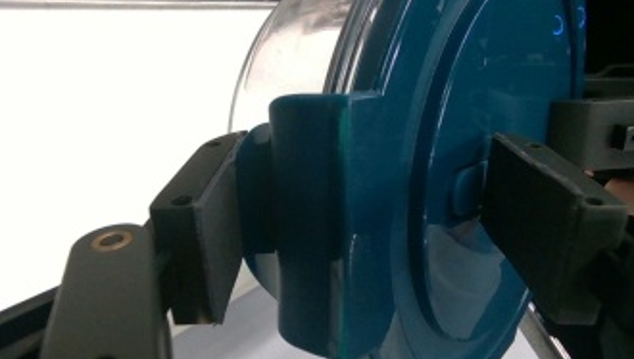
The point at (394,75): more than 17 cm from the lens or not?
No.
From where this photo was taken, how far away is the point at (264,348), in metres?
I'd estimate 0.377 m.
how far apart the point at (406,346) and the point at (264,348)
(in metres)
Just about 0.305 m.
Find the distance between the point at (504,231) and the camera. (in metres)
Looks like 0.099 m.
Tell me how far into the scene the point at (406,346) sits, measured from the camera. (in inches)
Depth: 4.0 in.
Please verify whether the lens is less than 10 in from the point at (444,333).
Yes.
